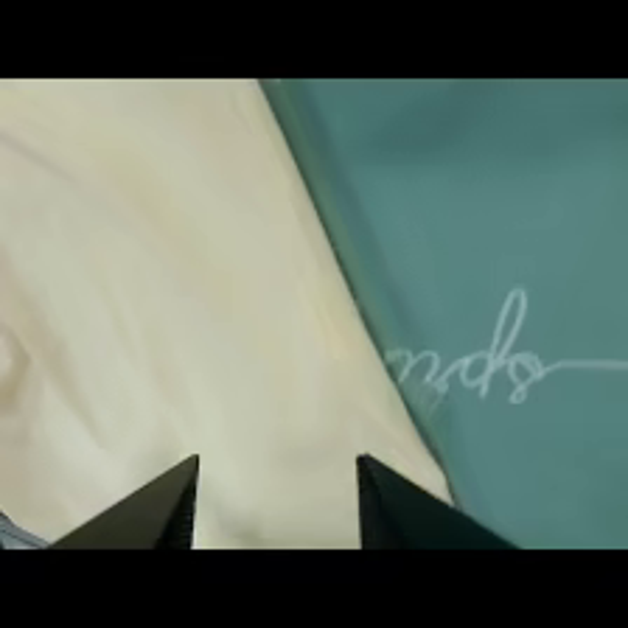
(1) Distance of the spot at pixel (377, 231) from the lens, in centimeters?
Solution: around 24.1 cm
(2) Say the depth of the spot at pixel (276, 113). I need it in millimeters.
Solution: around 245 mm
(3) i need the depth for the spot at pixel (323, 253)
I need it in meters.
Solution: around 0.260 m
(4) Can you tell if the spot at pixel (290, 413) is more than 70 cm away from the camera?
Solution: no
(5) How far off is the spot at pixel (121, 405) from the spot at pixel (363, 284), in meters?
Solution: around 0.210 m
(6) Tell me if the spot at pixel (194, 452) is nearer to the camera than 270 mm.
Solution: no
